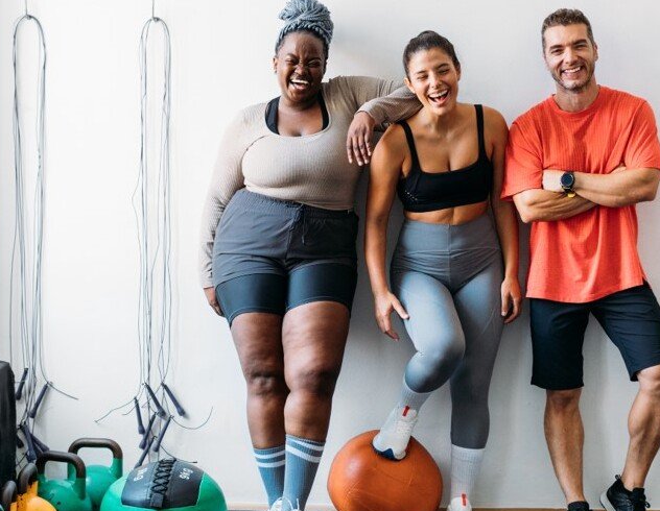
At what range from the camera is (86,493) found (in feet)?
10.9

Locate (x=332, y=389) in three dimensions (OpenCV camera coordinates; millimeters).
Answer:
(8, 420, 3188)

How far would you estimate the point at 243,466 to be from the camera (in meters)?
3.61

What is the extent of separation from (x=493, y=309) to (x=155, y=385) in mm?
1224

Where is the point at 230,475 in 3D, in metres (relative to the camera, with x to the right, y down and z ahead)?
(-0.35, 0.78, 3.61)

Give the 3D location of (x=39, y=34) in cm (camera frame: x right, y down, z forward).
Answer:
(-100, -76, 352)

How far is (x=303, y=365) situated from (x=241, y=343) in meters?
0.22

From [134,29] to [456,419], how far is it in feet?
5.60

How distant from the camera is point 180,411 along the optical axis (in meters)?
3.60

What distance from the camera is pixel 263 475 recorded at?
3.25 m

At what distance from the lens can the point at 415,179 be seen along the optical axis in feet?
10.7

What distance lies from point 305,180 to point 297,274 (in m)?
0.30

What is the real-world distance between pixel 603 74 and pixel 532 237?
23.6 inches

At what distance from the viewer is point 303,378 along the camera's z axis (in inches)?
123

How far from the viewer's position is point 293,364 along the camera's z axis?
10.3ft

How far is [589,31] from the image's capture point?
3170 mm

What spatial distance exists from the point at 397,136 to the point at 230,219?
599 mm

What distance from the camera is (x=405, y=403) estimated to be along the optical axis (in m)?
3.27
